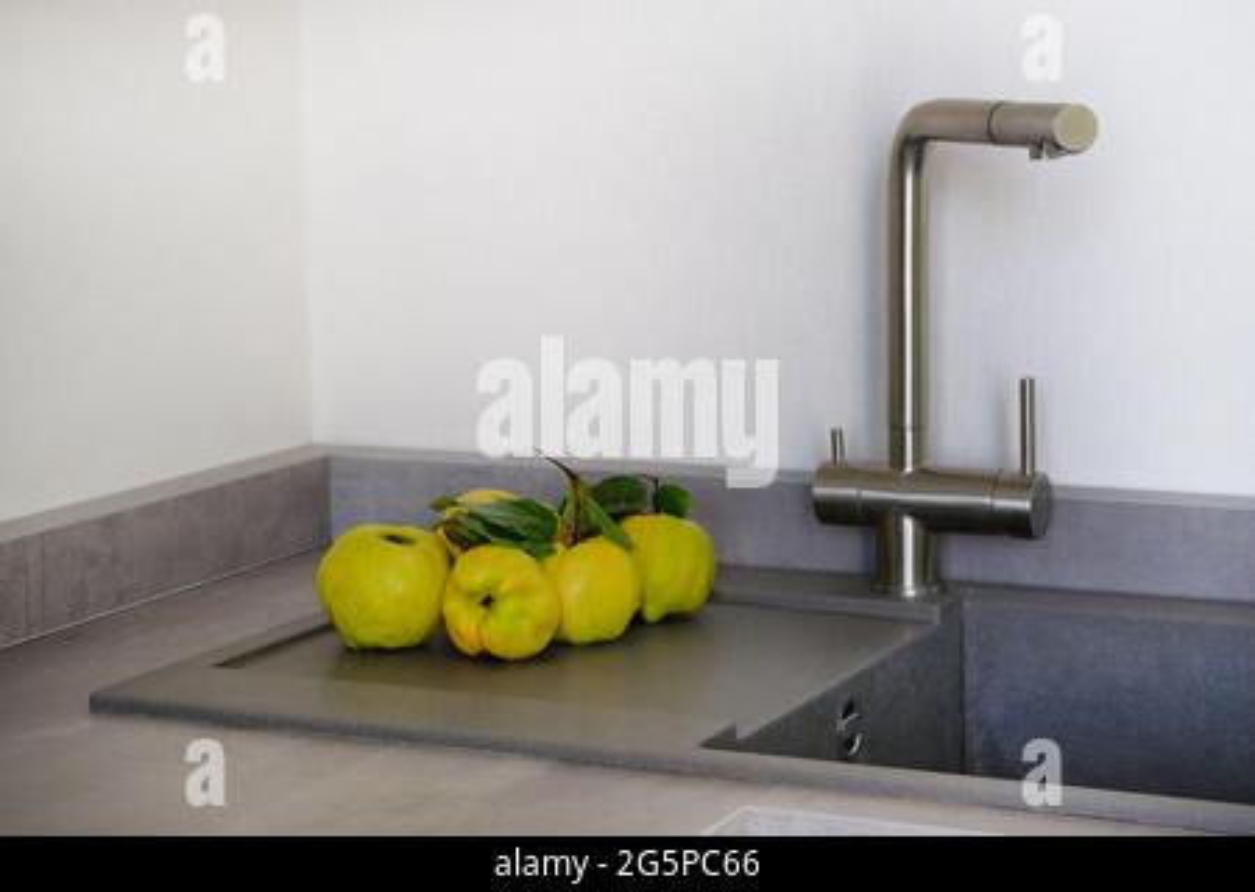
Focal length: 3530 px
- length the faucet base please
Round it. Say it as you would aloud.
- Six centimetres
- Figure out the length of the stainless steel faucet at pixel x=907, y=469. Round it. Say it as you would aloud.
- Thirty-four centimetres
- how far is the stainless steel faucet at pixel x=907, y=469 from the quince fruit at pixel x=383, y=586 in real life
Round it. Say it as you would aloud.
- Thirty-eight centimetres
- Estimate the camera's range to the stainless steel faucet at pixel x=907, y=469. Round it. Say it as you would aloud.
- Two hundred forty-three centimetres
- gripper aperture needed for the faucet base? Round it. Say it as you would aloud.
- Four centimetres
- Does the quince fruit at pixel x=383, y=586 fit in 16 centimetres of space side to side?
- Yes
